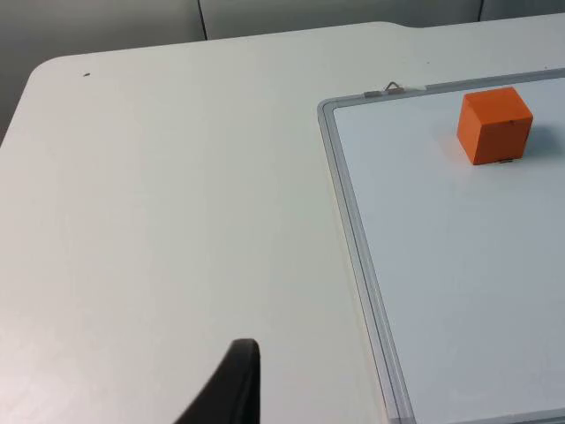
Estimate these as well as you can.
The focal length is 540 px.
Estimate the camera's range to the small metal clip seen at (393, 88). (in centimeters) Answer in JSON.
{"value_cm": 63.6}

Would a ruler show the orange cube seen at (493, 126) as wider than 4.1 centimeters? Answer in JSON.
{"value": true}

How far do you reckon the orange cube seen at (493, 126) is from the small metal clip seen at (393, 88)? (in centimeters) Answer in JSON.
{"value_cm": 16.6}

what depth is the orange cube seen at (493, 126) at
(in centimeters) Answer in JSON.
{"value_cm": 50.0}

